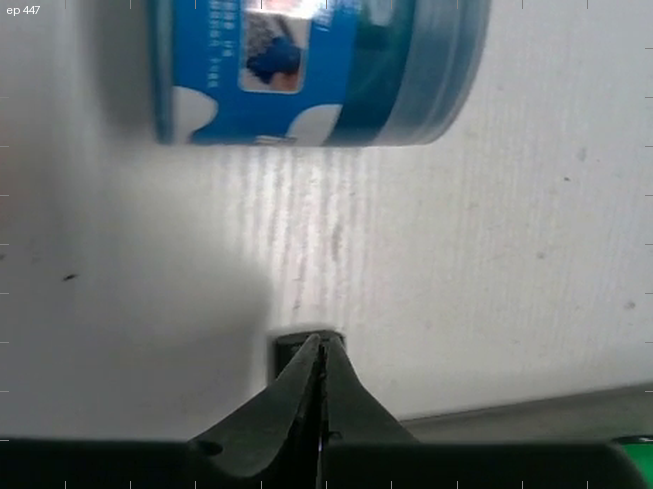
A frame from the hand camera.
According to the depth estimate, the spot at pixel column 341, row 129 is 13 cm from the camera.
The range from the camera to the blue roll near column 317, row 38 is 11 cm.
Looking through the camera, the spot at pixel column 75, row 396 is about 17 cm away.
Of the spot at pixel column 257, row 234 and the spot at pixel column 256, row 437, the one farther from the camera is the spot at pixel column 257, row 234.
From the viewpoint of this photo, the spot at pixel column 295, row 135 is 13 cm away.
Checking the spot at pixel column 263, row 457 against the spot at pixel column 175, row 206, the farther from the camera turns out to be the spot at pixel column 175, row 206.
